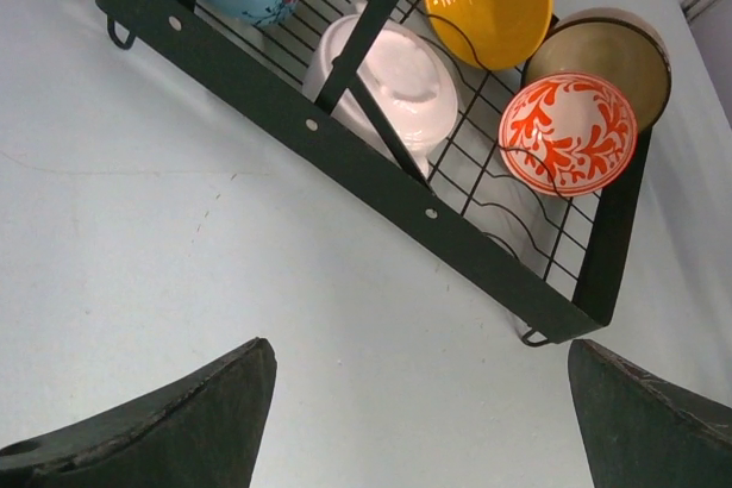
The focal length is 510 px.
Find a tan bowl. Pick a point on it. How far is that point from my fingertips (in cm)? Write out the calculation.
Where the fingertips would meet: pixel (416, 347), depth ≈ 14.9 cm
Tan bowl: pixel (601, 42), depth ≈ 42.6 cm
Ahead = object depth − fingertip depth = 42.6 − 14.9 = 27.7 cm
Right of the fingertips ≈ 15.1 cm
Down from the fingertips ≈ -22.3 cm
Straight-line distance = √(ahead² + right² + down²) = √(27.7² + 15.1² + (-22.3)²) = 38.6 cm
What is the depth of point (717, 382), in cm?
54.2
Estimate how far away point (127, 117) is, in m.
0.32
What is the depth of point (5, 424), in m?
0.24
